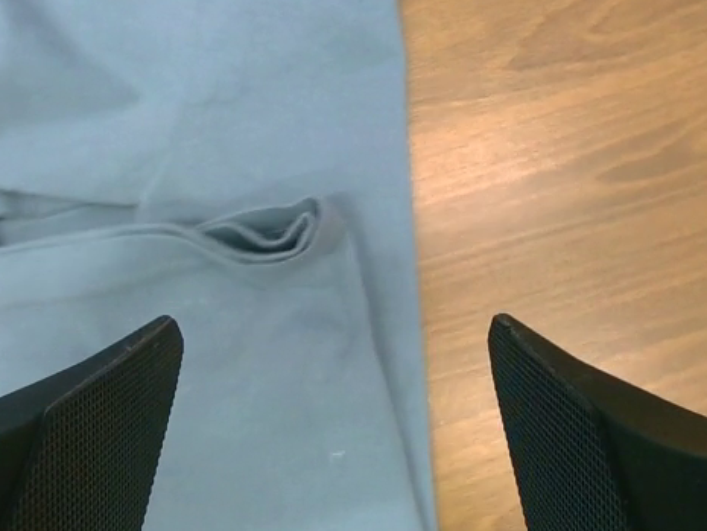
Q: how far is it the spot at <76, 489> to the shirt at pixel <140, 66>
Round it.
A: 0.21 metres
Q: At what distance from the camera does the shirt at pixel <140, 66> appear? Round it.
A: 0.26 metres
Q: Tell me the distance from the camera to the spot at <76, 489>. Round it.
A: 0.10 metres
